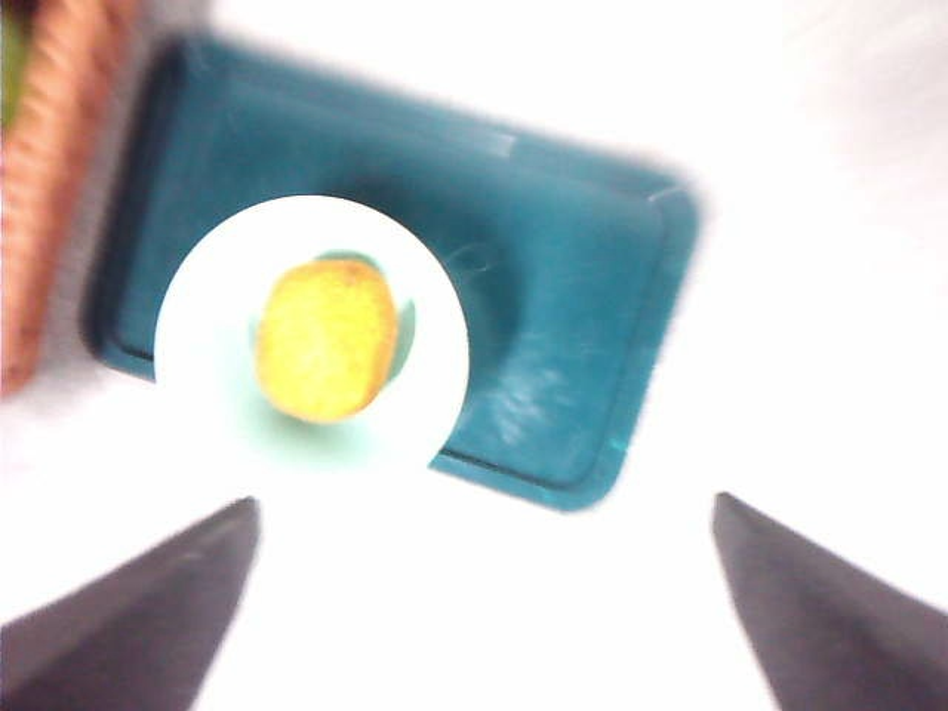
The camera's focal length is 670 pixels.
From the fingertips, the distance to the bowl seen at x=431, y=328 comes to 6 in.
